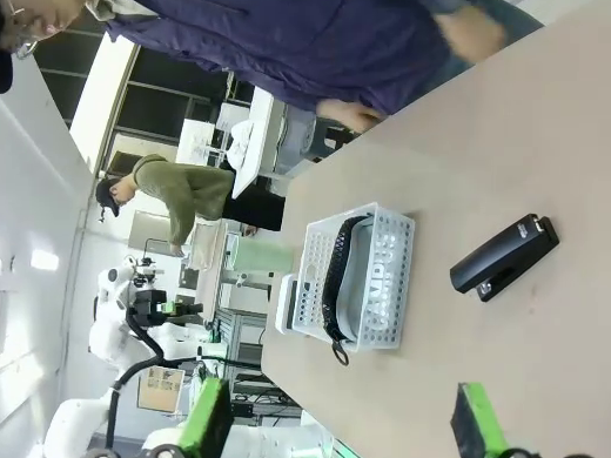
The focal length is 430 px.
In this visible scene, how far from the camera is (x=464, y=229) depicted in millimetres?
554

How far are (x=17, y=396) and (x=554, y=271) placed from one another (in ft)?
14.87

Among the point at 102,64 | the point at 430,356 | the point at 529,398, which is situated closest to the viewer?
the point at 529,398

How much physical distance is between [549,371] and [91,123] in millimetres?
5507

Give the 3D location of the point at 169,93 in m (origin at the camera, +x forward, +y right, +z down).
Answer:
(5.251, -1.765, -1.796)

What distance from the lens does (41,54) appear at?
173.01 inches

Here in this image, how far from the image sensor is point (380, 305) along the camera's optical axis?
0.60m

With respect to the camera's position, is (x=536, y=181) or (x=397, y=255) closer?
(x=536, y=181)

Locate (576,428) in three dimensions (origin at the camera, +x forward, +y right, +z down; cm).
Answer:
(31.6, 25.7, 18.2)

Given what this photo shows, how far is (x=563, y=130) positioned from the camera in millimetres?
389

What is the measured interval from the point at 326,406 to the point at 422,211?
491mm

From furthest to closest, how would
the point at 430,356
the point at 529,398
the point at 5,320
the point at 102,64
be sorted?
the point at 102,64 > the point at 5,320 > the point at 430,356 > the point at 529,398

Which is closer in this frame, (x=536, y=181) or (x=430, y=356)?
(x=536, y=181)

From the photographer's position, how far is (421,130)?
722 mm

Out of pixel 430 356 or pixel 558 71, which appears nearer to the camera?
pixel 558 71

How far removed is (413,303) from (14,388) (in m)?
4.21

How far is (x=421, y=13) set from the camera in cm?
58.7

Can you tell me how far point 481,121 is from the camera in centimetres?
54.9

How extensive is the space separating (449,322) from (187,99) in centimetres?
539.5

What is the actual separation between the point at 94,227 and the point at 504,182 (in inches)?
225.80

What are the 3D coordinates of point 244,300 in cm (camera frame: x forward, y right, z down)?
(322.7, -46.5, 54.1)

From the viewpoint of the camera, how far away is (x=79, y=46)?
4.55 metres

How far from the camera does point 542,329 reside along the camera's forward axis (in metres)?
0.39
